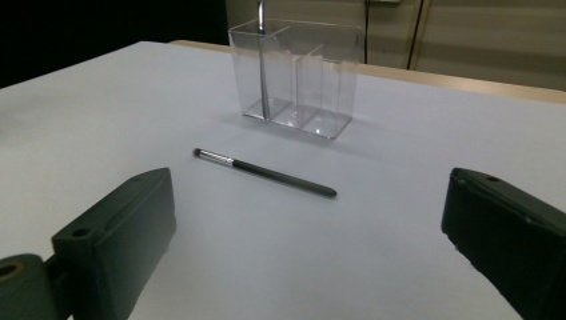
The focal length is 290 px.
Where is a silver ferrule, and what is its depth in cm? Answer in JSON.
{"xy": [208, 156], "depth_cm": 29.1}
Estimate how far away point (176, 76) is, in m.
0.474
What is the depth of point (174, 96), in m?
0.413
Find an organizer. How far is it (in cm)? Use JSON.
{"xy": [323, 86], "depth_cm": 27.4}
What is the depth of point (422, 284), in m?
0.179
